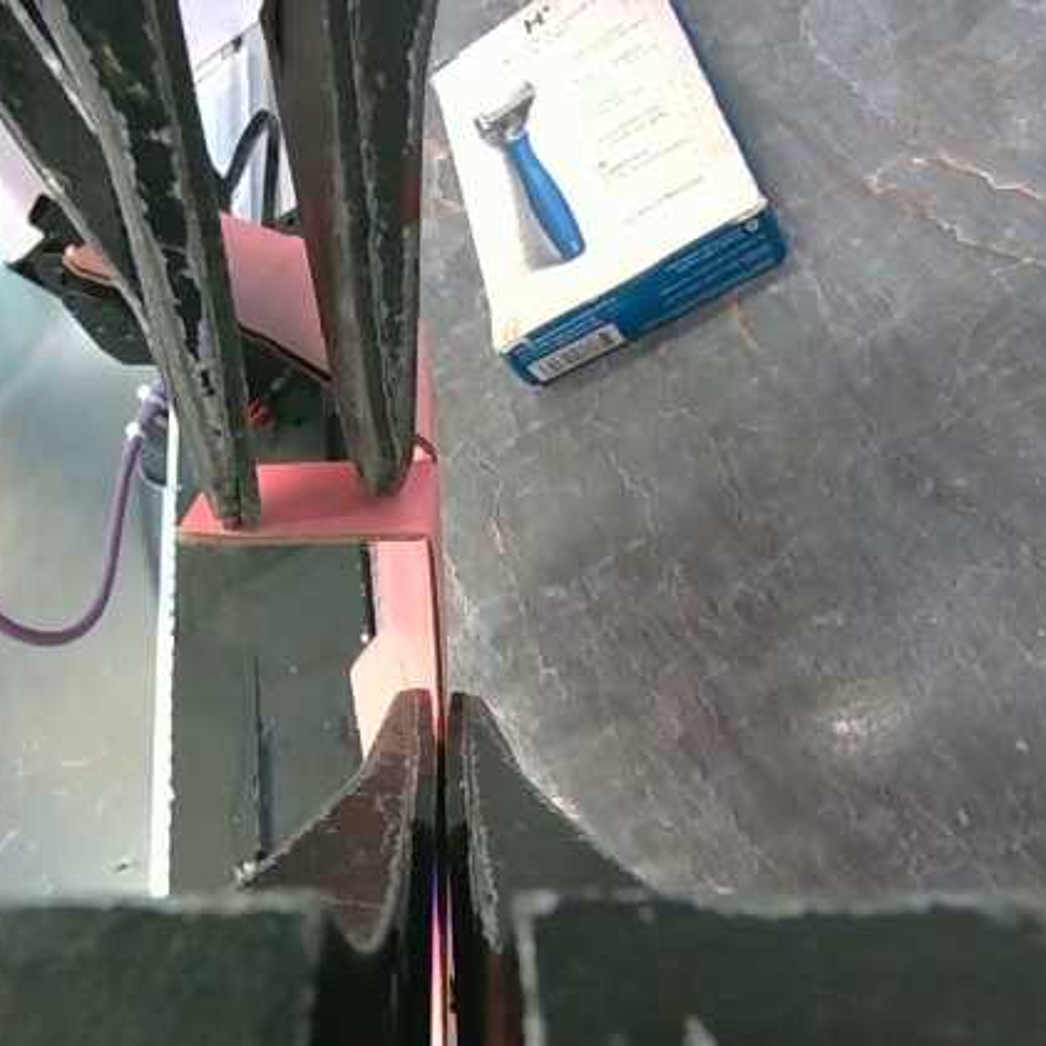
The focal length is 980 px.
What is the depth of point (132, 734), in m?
0.475
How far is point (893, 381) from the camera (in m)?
0.332
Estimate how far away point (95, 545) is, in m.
0.549
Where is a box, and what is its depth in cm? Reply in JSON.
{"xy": [617, 209], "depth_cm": 38.0}
